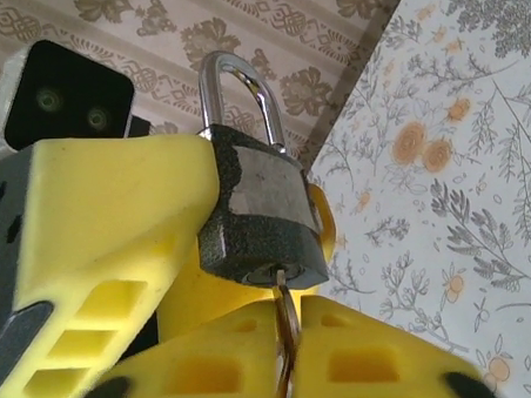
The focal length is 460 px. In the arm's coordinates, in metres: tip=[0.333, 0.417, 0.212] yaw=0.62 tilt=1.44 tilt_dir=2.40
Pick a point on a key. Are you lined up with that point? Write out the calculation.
Key: pixel (280, 308)
Spot straight below the gripper: (285, 323)
Error right in the image: about 0.008 m
Error up in the image: about -0.003 m
Image right, in the arm's axes = (cos(yaw), sin(yaw)) = (cos(0.62), sin(0.62)) = (0.814, 0.581)
Image up, in the arm's axes = (-sin(yaw), cos(yaw)) = (-0.581, 0.814)
Move = error right * image right + error up * image up = 0.008 * (0.814, 0.581) + (-0.003) * (-0.581, 0.814) = (0.008, 0.002) m
Target = tip + move = (0.333, 0.417) + (0.008, 0.002) = (0.341, 0.419) m
Distance to move = sqrt(0.008^2 + 0.002^2) = 0.008 m
Lined up (within 0.02 m)? 0.008 < 0.02, so yes
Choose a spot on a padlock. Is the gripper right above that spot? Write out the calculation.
Padlock: pixel (259, 220)
Spot straight below the gripper: (285, 323)
Error right in the image: about 0.017 m (as if seen from straight overhead; perspective puts the point's pixel left of the landing spot)
Error up in the image: about 0.008 m
Image right, in the arm's axes = (cos(yaw), sin(yaw)) = (cos(0.62), sin(0.62)) = (0.814, 0.581)
Image up, in the arm's axes = (-sin(yaw), cos(yaw)) = (-0.581, 0.814)
Move = error right * image right + error up * image up = 0.017 * (0.814, 0.581) + 0.008 * (-0.581, 0.814) = (0.009, 0.016) m
Target = tip + move = (0.333, 0.417) + (0.009, 0.016) = (0.342, 0.433) m
Distance to move = sqrt(0.009^2 + 0.016^2) = 0.018 m
Lined up (within 0.02 m)? 0.018 < 0.02, so yes
